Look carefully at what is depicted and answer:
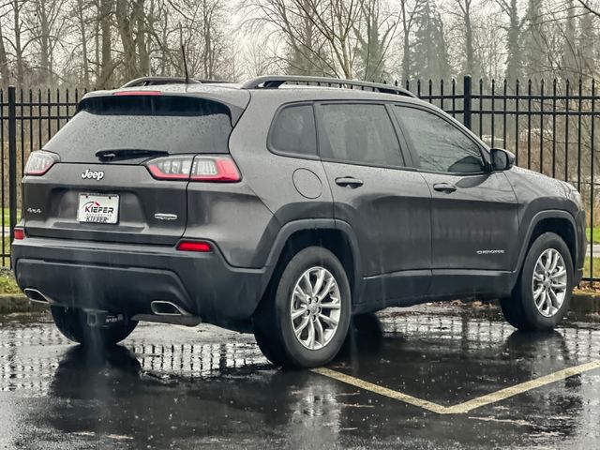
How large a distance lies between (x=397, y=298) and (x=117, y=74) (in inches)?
860

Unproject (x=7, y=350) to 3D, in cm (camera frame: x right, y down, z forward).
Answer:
(-203, 87, 812)

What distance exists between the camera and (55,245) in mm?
7254

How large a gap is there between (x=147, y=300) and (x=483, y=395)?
204 centimetres

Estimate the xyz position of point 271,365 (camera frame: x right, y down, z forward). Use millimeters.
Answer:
(-184, 900, 7504)

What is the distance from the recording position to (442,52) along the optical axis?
2803 inches

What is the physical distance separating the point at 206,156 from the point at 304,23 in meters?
16.1

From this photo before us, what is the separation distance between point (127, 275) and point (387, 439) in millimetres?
2166

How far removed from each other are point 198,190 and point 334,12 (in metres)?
10.9

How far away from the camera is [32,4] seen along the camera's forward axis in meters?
38.9

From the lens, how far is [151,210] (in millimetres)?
6949

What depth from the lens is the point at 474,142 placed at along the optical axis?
8773 mm

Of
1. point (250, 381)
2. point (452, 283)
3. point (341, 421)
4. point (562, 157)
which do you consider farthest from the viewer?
point (562, 157)

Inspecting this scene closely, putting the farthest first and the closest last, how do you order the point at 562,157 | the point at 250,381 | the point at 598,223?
the point at 562,157 → the point at 598,223 → the point at 250,381

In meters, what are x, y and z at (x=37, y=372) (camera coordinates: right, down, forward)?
(-1.62, 0.92, 7.25)

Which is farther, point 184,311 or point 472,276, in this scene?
point 472,276

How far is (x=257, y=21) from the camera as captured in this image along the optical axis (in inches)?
836

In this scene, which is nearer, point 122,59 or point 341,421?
point 341,421

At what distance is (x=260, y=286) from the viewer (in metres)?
6.96

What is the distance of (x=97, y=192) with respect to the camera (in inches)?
282

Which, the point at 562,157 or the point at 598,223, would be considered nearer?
the point at 598,223

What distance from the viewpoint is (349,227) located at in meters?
7.54

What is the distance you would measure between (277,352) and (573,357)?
2.14 meters
